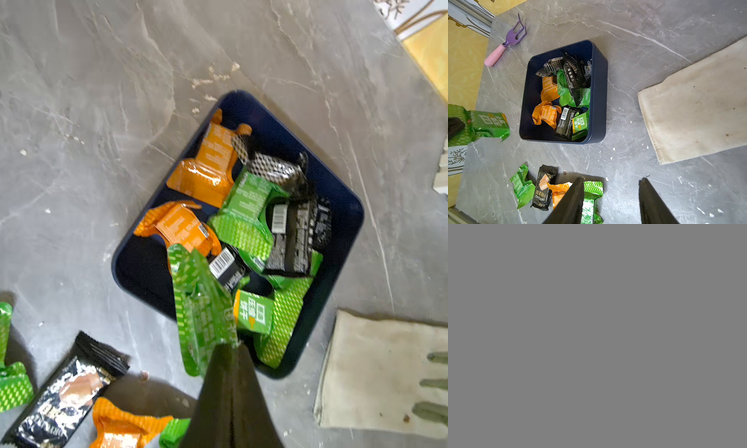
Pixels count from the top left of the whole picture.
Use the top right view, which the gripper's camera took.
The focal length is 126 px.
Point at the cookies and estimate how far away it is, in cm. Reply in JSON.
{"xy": [565, 97], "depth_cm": 28.8}
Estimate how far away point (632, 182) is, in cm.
22.7
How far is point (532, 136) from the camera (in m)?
0.30
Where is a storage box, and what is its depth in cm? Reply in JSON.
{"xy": [598, 93], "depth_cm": 24.6}
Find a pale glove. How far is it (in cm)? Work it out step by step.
Pixel: (707, 100)
Edge pixels: (710, 55), (731, 148)
Size in the image = √((731 − 710)² + (148 − 55)²) = 95 px
True size ≈ 13.7 cm
Distance = focal length × true size ÷ size in the image = 126 × 13.7 ÷ 95 = 18.2 cm
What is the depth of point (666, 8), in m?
0.26
